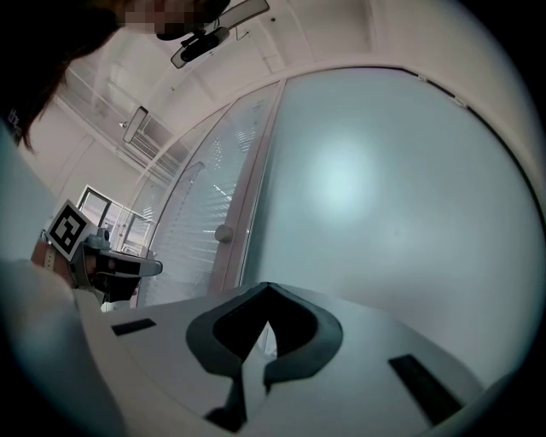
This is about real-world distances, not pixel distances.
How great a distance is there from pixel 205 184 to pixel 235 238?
27.3 centimetres

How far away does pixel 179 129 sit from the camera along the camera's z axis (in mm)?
2338

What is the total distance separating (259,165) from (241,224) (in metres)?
0.148

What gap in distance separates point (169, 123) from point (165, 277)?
3.737 meters

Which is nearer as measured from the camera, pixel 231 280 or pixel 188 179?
pixel 231 280

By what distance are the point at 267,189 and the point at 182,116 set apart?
340.8cm

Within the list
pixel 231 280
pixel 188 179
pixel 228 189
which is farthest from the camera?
pixel 188 179

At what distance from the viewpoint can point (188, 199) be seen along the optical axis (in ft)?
1.304

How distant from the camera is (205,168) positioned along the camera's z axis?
0.438 meters

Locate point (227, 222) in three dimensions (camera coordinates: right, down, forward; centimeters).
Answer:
(-8.4, 0.6, 24.0)

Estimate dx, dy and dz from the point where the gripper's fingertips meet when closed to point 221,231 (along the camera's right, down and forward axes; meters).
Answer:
(-0.080, -0.031, 0.111)

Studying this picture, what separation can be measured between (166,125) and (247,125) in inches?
139.79

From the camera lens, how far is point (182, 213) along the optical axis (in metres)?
0.378

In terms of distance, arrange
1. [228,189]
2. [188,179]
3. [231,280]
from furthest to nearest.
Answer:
[188,179] → [228,189] → [231,280]

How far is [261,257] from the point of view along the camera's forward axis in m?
0.234

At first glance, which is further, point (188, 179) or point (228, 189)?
point (188, 179)

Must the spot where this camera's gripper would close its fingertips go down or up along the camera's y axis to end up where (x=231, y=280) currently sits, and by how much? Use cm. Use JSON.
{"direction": "down", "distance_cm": 4.5}

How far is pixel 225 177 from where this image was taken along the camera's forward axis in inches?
13.91

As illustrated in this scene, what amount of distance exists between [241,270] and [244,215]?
0.320 feet

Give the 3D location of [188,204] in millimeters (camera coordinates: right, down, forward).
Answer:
(-269, -49, 382)

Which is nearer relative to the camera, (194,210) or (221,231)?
(221,231)

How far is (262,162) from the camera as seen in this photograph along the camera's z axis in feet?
0.939

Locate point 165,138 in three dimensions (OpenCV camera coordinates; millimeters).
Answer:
(-2786, -2143, 2521)

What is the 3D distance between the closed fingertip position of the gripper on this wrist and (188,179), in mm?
527

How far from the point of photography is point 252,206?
0.238 metres

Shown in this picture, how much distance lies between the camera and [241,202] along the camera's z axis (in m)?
0.247
